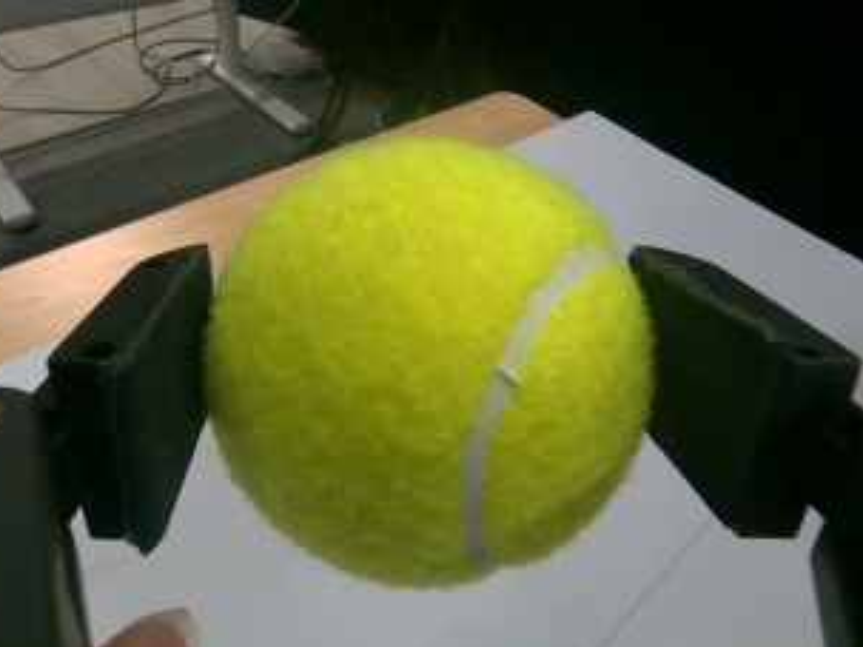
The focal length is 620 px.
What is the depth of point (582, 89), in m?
1.383
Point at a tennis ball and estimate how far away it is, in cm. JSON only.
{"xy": [431, 326], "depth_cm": 7.7}
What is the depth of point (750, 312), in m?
0.083
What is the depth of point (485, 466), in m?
0.079
